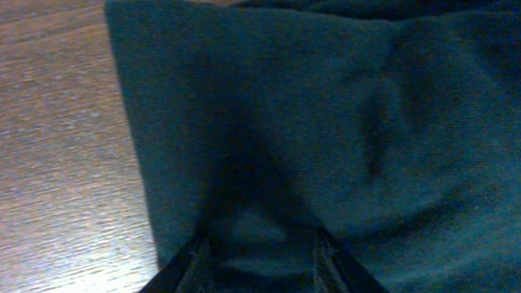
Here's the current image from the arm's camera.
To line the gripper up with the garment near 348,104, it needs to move 0.030 m to the right.
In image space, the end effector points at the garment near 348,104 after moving up.
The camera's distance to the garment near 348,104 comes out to 0.108 m.
